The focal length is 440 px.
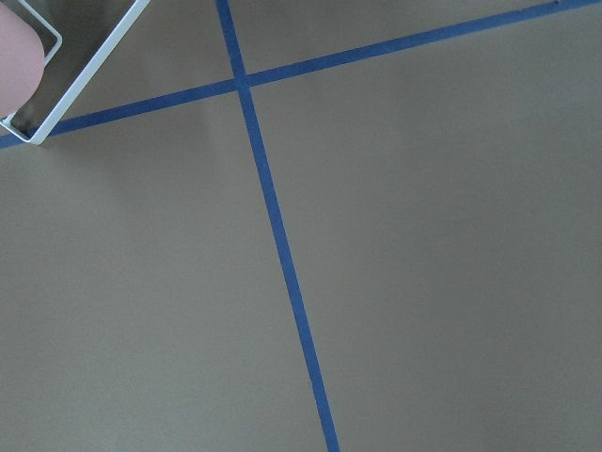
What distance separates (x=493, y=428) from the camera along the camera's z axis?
1.222 feet

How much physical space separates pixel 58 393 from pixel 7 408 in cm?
4.6

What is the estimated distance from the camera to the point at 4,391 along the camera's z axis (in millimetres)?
361

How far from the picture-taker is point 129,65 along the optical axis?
349 millimetres

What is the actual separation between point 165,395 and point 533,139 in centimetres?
37.1

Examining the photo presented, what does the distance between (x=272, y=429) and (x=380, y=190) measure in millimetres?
219

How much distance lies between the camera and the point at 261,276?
36.1 centimetres

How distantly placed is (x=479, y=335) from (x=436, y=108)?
192 millimetres

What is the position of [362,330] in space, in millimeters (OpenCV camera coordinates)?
(51, 85, 365)

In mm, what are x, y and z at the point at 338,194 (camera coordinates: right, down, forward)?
(30, -28, 358)

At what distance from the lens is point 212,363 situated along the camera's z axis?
36.4 cm

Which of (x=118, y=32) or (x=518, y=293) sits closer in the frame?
(x=118, y=32)

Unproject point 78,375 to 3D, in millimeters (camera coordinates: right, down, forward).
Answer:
(-185, 121, 362)

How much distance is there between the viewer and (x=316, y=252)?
0.361 metres

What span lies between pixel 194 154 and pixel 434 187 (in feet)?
0.648

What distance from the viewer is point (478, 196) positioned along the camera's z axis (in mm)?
361

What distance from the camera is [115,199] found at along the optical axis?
35.4 cm

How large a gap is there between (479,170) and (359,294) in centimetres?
14.1

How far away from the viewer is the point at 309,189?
0.358 metres
